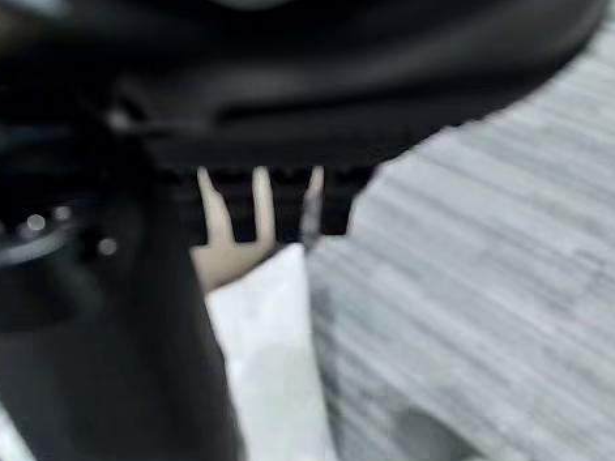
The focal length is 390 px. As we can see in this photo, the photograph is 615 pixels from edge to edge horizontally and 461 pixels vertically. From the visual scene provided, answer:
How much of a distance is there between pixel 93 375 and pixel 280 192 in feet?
0.241

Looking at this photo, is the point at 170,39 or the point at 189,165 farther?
the point at 189,165

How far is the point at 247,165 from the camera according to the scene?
0.227 feet

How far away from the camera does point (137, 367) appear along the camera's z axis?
0.201 feet

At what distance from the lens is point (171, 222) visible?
0.216 ft

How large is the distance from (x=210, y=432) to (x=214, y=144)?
0.185ft

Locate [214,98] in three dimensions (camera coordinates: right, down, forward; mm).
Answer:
(-12, -17, 51)

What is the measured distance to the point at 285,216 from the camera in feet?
0.421

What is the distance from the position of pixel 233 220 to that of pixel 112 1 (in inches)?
3.55

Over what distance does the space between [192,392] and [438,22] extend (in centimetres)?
6.9

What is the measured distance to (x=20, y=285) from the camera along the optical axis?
0.048 metres

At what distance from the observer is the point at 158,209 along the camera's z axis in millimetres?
63

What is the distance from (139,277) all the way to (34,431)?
0.106 feet

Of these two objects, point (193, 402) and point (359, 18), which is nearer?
point (359, 18)

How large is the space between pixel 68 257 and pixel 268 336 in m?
0.353

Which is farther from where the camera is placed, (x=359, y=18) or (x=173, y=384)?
(x=173, y=384)

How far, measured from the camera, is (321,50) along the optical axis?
0.155 ft

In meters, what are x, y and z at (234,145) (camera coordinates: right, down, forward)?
(-0.012, -0.013, 0.062)

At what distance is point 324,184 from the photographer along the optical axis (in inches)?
4.70

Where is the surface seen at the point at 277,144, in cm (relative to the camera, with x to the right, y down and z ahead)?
(-0.5, -1.4, 6.3)

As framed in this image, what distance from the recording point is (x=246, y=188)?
11.3cm
